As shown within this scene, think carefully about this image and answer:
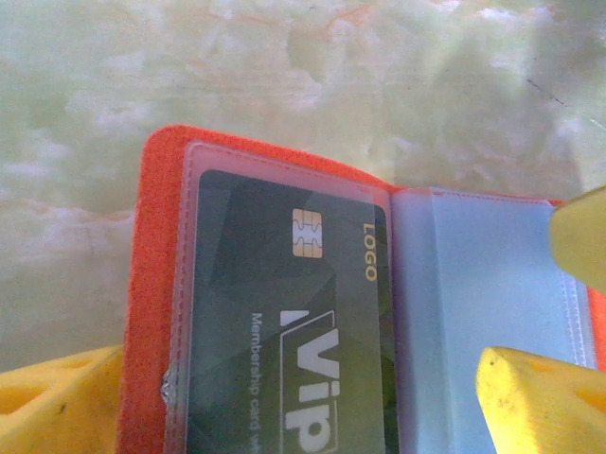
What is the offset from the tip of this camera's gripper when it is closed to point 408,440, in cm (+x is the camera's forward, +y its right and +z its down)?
(0.3, 2.7, 2.7)

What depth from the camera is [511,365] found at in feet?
0.262

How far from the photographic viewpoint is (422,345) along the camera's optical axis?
101mm

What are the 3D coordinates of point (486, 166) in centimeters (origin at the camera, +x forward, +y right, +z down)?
(13.2, 6.5, -2.1)

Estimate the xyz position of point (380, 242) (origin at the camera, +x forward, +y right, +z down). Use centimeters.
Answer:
(10.2, 2.1, 0.4)

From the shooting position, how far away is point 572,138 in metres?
0.144

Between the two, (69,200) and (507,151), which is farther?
(507,151)

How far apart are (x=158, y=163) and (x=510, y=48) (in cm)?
14.4

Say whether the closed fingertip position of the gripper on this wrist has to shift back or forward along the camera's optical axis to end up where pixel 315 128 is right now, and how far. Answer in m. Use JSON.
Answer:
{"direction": "forward", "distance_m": 0.025}

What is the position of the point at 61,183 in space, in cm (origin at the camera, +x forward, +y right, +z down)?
(10.0, -6.6, -1.2)

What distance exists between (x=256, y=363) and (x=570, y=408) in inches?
2.22

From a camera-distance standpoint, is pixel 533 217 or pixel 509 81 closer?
pixel 533 217

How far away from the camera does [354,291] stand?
0.305 feet

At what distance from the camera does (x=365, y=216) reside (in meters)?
0.100

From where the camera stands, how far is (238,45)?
12.0 cm

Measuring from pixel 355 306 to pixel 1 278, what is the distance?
89 millimetres

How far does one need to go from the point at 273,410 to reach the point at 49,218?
0.077m

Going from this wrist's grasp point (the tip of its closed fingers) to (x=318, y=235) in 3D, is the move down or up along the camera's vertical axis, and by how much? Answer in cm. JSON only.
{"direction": "up", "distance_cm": 2.8}

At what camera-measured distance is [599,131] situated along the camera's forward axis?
0.484 ft

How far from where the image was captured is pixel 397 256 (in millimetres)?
106

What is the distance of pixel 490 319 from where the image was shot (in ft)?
0.344

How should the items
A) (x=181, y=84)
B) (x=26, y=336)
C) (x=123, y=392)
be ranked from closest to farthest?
(x=123, y=392) < (x=26, y=336) < (x=181, y=84)

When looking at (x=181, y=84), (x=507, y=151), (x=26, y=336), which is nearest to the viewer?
(x=26, y=336)

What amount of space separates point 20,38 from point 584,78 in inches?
7.96

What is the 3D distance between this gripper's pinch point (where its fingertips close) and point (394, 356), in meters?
0.025

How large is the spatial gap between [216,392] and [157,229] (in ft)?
0.110

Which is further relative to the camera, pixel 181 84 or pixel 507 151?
pixel 507 151
